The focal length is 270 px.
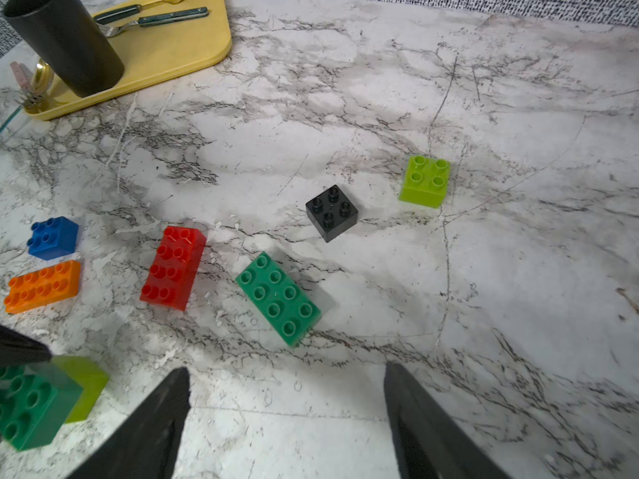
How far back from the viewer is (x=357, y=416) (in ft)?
0.60

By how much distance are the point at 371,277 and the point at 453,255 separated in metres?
0.07

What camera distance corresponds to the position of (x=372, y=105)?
294 mm

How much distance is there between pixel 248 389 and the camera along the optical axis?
0.631 feet

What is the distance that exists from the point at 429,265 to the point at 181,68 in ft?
1.21

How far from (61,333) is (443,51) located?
18.57 inches

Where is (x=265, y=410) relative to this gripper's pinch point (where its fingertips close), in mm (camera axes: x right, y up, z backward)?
(-27, -63, -91)

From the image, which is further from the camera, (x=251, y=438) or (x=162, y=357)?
(x=162, y=357)

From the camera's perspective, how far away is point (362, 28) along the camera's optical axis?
13.70 inches

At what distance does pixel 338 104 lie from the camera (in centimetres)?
29.7

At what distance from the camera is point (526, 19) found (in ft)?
1.08

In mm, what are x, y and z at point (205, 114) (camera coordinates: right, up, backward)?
(-141, 142, -308)

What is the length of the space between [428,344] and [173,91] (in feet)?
1.28

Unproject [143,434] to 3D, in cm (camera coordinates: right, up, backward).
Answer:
(-4.5, -4.6, -6.4)

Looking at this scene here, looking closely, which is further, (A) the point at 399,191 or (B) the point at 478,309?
(A) the point at 399,191

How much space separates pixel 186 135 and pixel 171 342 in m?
0.22

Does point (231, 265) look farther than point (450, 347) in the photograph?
Yes

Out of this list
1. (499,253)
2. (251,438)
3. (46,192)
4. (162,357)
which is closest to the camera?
(251,438)

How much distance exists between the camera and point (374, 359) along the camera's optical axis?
197mm

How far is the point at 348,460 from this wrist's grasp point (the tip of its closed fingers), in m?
0.12

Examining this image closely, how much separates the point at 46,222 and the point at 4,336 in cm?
13.8

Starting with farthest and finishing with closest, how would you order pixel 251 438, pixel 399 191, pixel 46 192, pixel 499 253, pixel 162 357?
pixel 46 192 → pixel 399 191 → pixel 499 253 → pixel 162 357 → pixel 251 438

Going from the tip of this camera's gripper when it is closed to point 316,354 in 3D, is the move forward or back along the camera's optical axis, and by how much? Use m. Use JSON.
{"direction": "forward", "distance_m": 0.104}

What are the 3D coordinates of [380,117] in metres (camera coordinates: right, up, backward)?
(0.061, 0.119, -0.286)

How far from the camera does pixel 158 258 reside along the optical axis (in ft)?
0.71

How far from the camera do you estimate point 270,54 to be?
344mm

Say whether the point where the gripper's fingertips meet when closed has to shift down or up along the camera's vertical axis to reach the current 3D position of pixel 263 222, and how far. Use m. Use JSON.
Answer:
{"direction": "up", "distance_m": 0.063}
